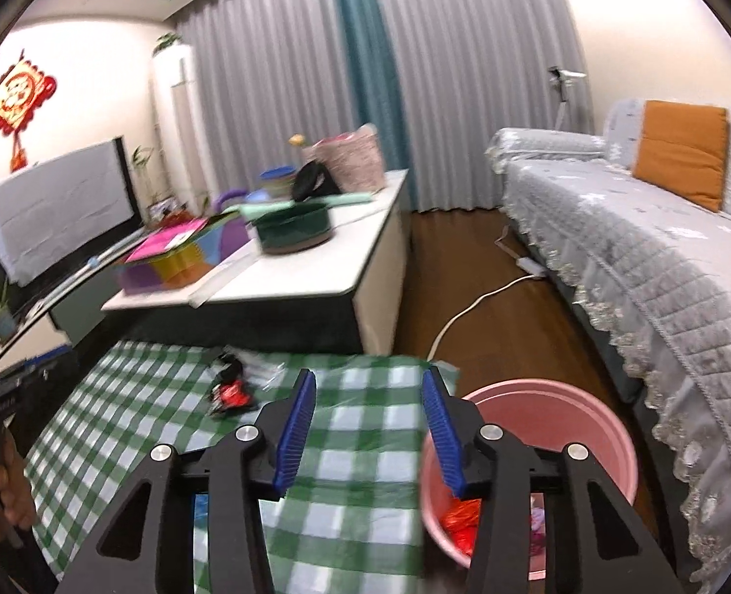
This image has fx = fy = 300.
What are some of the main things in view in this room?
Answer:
A checked tablecloth, a round pink basin, a counter with items on it, curtains, and a sofa or bed with a cushion.
how far is the dark green pot at column 295, row 227 from the pink bin at column 588, row 423 in real life
A rough figure will do. Tell me briefly.
Answer:
Around 20 in.
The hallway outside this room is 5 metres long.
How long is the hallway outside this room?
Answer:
5 metres
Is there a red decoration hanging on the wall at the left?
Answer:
Yes, a red decoration hangs on the wall at the left.
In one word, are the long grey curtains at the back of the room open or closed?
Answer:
Closed
camera to the point at column 427, row 461 distance pls
A rough figure will do. Tell me briefly.
Answer:
The point at column 427, row 461 sits about 10 in away.
From the camera, how far is the dark green pot at column 295, row 227? A rough figure will do. Tell me briefly.
Answer:
About 19 in from the camera.
distance camera the white table at column 319, row 281
A rough figure will do. Tell me briefly.
Answer:
I'd estimate 15 in.
